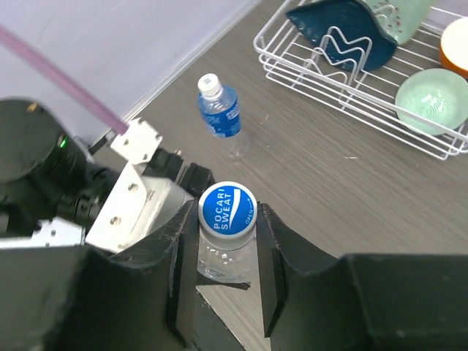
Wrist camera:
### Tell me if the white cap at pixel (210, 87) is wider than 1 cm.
yes

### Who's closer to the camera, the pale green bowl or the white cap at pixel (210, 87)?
white cap

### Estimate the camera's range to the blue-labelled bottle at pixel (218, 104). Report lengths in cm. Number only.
41.9

